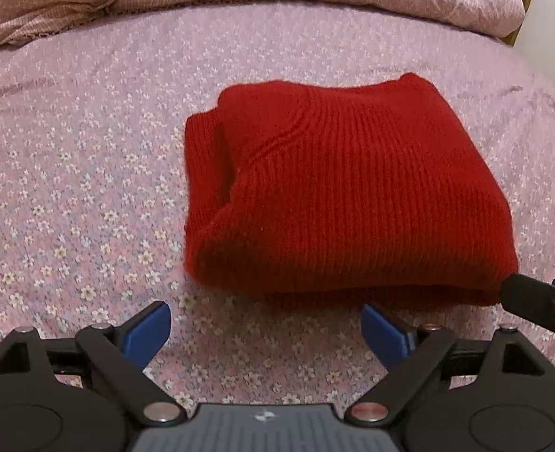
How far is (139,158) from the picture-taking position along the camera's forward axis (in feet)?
0.976

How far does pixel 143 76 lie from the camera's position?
0.397 metres

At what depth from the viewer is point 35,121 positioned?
1.052ft

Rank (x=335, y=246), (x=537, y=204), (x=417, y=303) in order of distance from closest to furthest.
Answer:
(x=335, y=246) < (x=417, y=303) < (x=537, y=204)

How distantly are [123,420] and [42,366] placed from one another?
0.030 meters

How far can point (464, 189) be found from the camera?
198mm

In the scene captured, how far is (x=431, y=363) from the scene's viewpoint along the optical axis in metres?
0.078

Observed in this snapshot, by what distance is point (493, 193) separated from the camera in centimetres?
21.0

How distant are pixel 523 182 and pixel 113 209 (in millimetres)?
431

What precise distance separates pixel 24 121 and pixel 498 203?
1.553ft

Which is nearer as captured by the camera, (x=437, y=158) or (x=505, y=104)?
(x=437, y=158)

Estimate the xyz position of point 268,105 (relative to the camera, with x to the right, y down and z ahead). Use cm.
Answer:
(-0.6, -7.9, 22.1)

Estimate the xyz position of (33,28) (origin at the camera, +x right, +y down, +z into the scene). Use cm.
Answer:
(-45.4, -37.2, 46.2)

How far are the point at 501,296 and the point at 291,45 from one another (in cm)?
46.7

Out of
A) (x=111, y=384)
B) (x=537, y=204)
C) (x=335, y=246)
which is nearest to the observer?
(x=111, y=384)

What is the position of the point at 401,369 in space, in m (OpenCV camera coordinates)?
(0.030, 0.034, 0.075)

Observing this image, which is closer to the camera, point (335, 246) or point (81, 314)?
point (335, 246)

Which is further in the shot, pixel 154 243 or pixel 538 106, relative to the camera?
pixel 538 106

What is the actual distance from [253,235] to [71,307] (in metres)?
0.143

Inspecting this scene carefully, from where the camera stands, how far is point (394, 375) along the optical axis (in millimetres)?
73

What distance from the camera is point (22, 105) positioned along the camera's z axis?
341 millimetres

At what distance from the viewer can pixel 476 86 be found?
0.481m

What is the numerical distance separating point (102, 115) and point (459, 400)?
39.0 cm
